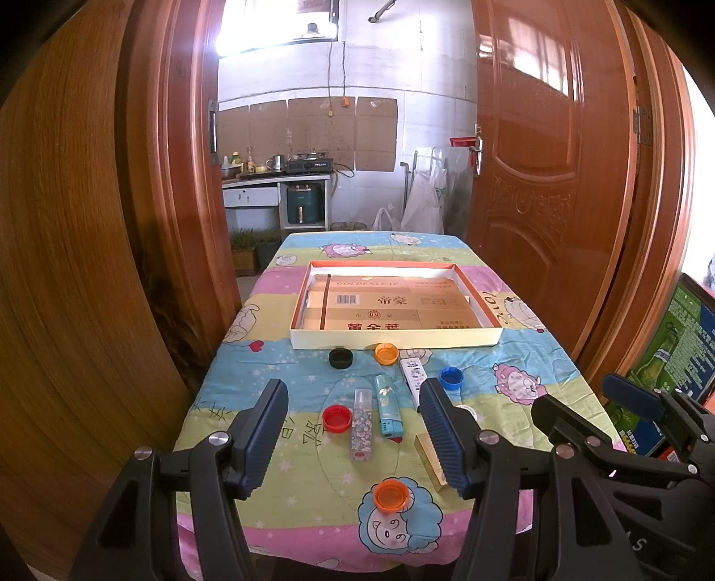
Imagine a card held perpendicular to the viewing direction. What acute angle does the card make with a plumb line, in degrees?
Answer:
29 degrees.
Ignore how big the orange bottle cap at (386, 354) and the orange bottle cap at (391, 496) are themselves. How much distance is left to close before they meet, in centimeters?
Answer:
16 centimetres.
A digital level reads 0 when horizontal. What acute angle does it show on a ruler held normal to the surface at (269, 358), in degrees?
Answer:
90 degrees.
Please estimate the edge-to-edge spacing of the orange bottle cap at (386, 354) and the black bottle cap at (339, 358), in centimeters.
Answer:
3 centimetres.
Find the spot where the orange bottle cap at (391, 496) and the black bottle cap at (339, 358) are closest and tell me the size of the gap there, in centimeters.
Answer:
16 centimetres.
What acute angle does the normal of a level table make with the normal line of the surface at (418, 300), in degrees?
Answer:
2 degrees.
